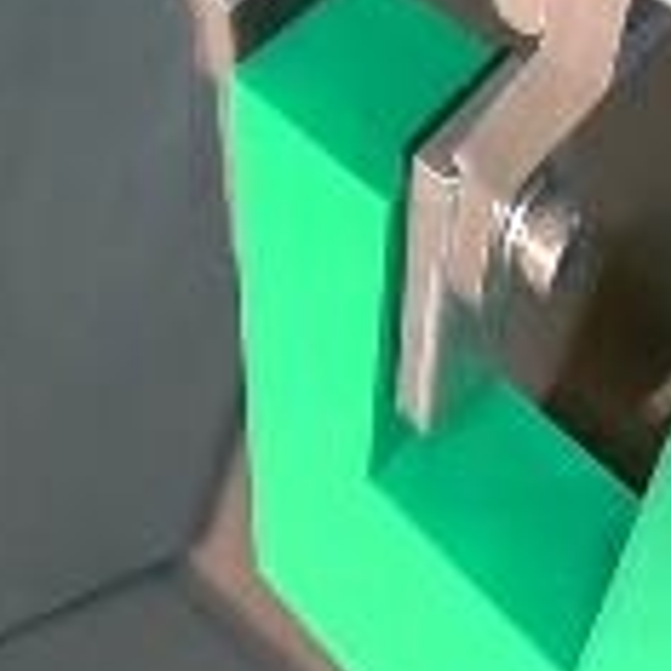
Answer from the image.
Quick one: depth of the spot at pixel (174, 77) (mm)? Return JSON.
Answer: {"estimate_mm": 444}
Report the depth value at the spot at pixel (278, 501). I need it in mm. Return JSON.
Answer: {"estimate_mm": 173}
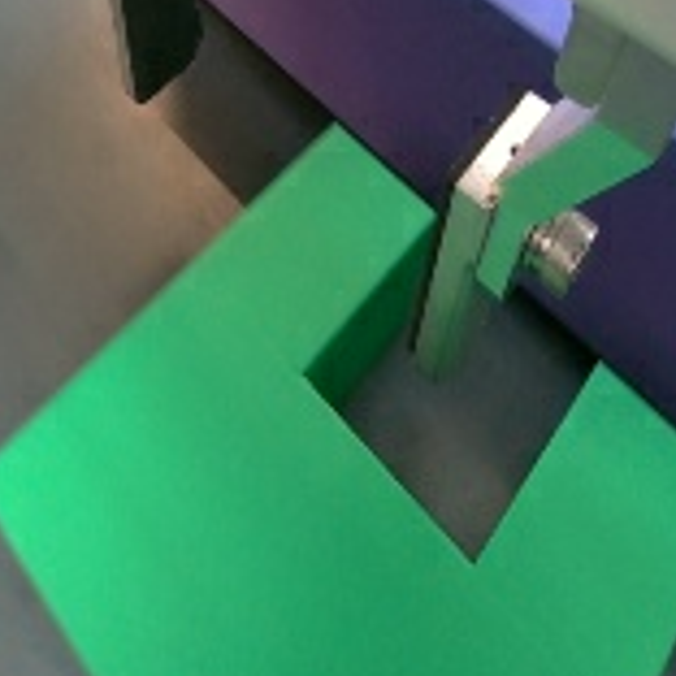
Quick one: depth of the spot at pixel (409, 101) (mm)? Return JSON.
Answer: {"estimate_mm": 178}
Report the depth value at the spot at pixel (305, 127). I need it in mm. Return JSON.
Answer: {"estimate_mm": 203}
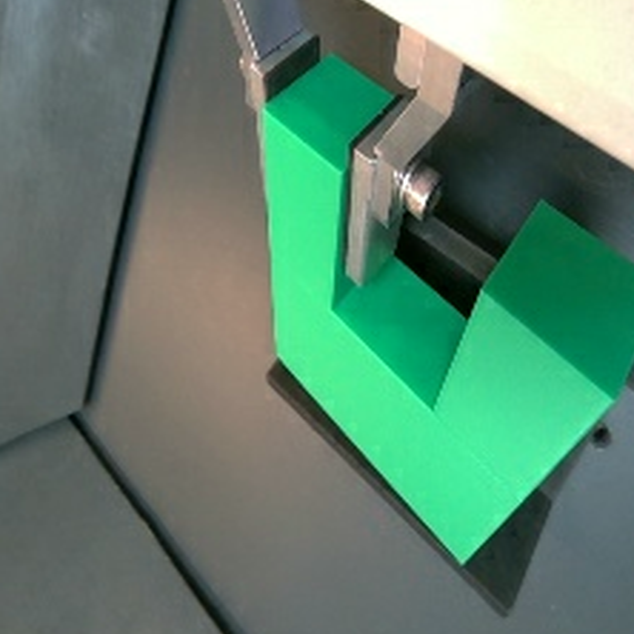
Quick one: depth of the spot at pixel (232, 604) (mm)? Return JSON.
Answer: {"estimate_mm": 284}
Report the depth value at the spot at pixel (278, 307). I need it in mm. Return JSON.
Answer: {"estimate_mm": 175}
